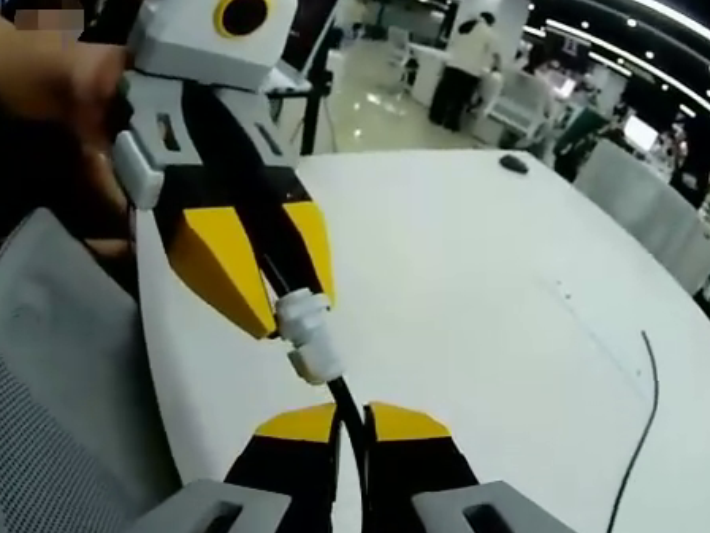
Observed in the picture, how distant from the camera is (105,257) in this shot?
585 millimetres

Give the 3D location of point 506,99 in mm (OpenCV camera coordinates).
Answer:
(1388, -1476, 2538)

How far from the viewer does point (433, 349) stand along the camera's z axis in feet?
1.236

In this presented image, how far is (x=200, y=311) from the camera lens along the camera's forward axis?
0.345 metres

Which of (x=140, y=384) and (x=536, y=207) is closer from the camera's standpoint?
(x=140, y=384)

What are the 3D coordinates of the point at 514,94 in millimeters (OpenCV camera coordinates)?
(1440, -1494, 2461)

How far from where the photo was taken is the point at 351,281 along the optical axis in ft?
1.409

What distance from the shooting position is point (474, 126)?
338.0 cm

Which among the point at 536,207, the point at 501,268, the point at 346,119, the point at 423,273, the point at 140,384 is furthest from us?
the point at 346,119

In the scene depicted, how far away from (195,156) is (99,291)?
26.4 centimetres

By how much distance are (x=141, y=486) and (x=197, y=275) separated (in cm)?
24.7

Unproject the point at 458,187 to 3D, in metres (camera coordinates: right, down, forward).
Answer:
(0.229, -0.169, 0.699)

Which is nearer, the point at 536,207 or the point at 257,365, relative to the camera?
the point at 257,365

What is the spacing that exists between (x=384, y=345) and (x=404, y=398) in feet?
0.224

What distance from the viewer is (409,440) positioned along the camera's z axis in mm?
82

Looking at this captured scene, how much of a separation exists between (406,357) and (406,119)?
3.611 metres

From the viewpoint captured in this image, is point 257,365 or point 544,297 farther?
point 544,297

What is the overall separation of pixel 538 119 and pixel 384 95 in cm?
226.1

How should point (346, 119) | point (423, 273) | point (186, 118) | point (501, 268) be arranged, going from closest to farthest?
point (186, 118) < point (423, 273) < point (501, 268) < point (346, 119)

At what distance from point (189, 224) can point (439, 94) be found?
152.45 inches

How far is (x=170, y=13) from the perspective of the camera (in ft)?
0.304

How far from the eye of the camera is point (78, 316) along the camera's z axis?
0.229 m

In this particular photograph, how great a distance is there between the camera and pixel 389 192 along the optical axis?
0.615 meters
